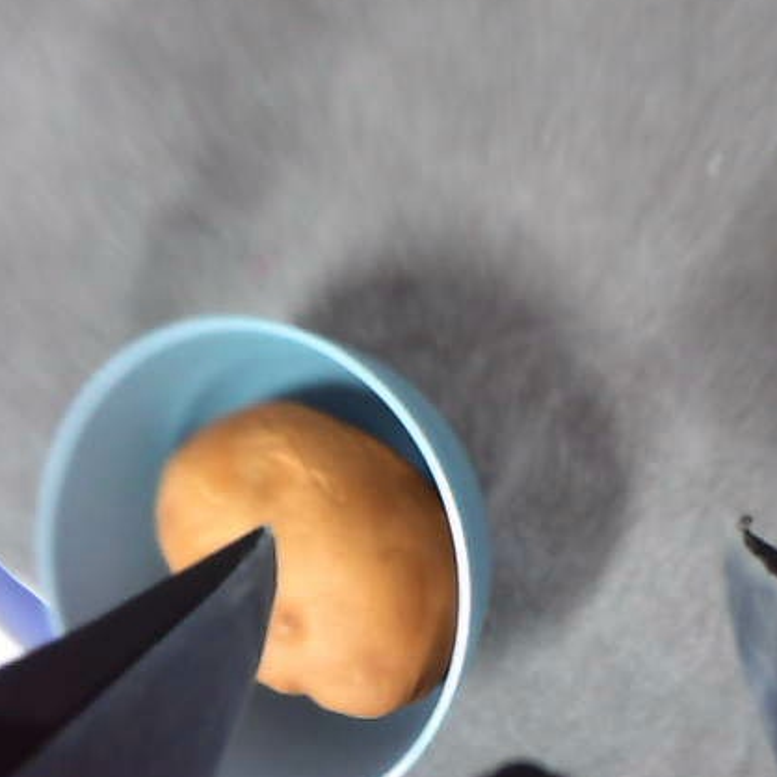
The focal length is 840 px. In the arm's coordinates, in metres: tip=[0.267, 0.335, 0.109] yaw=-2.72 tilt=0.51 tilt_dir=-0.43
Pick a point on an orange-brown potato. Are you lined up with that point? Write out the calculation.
Orange-brown potato: pixel (315, 558)
Spot straight below the gripper: (628, 486)
Gap right in the image ≈ -0.062 m
Gap up in the image ≈ -0.015 m
Image right, in the arm's axes = (cos(yaw), sin(yaw)) = (cos(-2.72), sin(-2.72)) = (-0.912, -0.409)
Image up, in the arm's axes = (-sin(yaw), cos(yaw)) = (0.409, -0.912)
Move = gap right × image right + gap up × image up = -0.062 × (-0.912, -0.409) + (-0.015) × (0.409, -0.912) = (0.050, 0.039) m
New position = tip + move = (0.267, 0.335) + (0.050, 0.039) = (0.317, 0.374) m
Length of the move = √(0.050² + 0.039²) = 0.063 m
Lined up (within 0.02 m)? 0.063 ≥ 0.02, so no
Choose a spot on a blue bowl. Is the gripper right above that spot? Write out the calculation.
Blue bowl: pixel (108, 482)
Spot straight below the gripper: (628, 486)
Gap right in the image ≈ -0.135 m
Gap up in the image ≈ -0.002 m
Image right, in the arm's axes = (cos(yaw), sin(yaw)) = (cos(-2.72), sin(-2.72)) = (-0.912, -0.409)
Image up, in the arm's axes = (-sin(yaw), cos(yaw)) = (0.409, -0.912)
Move = gap right × image right + gap up × image up = -0.135 × (-0.912, -0.409) + (-0.002) × (0.409, -0.912) = (0.122, 0.057) m
New position = tip + move = (0.267, 0.335) + (0.122, 0.057) = (0.389, 0.392) m
Length of the move = √(0.122² + 0.057²) = 0.135 m
Lined up (within 0.02 m)? 0.135 ≥ 0.02, so no
